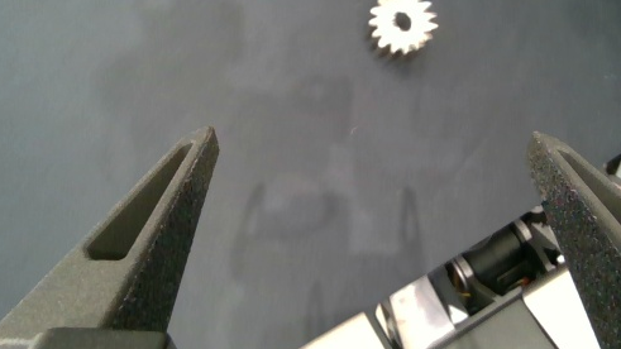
As far as I can tell, pixel <519, 51> is twenty-nine centimetres from the camera.
Looking through the camera, pixel <311, 81> is about twenty-nine centimetres away.
Seen from the camera, pixel <91, 172> lies at a depth of twenty-eight centimetres.
Pixel <273, 165> appears at a camera distance of twenty-nine centimetres.
Relative to the camera, pixel <395, 42> sits at a depth of twenty-six centimetres.
Seen from the camera, pixel <20, 104> lies at a depth of twenty-eight centimetres.
